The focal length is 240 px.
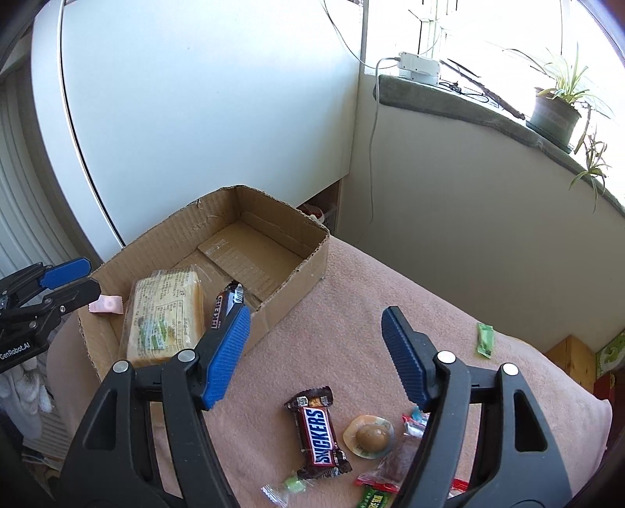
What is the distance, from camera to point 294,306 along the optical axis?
0.245 metres

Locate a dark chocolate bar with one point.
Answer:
(227,303)

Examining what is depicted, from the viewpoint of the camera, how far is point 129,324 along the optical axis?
172 millimetres

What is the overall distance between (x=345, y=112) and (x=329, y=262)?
1.477 feet

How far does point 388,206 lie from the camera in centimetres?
66.8

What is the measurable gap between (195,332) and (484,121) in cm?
62.4

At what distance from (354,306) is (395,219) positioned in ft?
1.609

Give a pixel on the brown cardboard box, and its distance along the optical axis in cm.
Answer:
(301, 278), 21.6 cm

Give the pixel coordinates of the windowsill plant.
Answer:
(555,113)

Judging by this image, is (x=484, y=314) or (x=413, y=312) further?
(x=484, y=314)

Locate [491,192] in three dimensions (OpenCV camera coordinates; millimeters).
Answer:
(422, -128, 446)

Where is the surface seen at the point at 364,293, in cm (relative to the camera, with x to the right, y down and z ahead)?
(5.6, 5.2, 25.9)

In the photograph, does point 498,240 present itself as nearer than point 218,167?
No

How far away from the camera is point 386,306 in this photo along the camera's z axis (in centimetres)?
24.8

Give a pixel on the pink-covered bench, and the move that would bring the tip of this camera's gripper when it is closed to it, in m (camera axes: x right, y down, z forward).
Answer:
[352, 313], offset (0.039, 0.032, 0.113)

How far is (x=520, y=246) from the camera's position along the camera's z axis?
1.463 ft

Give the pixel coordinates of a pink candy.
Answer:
(106, 304)

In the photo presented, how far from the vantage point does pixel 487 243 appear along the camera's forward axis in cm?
50.8

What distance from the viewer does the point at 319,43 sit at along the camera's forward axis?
1.166 ft

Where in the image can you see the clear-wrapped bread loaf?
(166,317)

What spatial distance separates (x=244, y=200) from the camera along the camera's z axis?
0.314 meters

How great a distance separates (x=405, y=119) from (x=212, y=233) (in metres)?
0.507

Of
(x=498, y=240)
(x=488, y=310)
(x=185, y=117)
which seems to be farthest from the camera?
(x=488, y=310)
